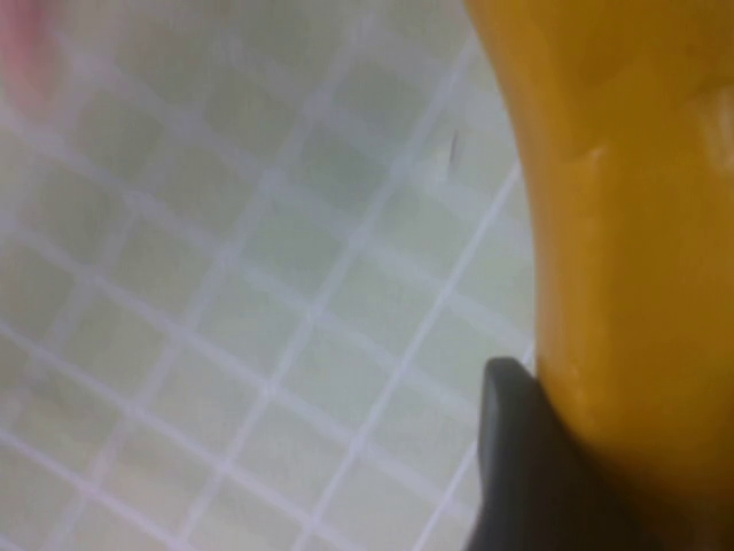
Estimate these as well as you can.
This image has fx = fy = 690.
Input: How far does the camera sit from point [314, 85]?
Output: 34.2 cm
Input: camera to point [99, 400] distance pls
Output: 33.2 cm
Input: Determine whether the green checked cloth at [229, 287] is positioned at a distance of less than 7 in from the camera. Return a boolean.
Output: false
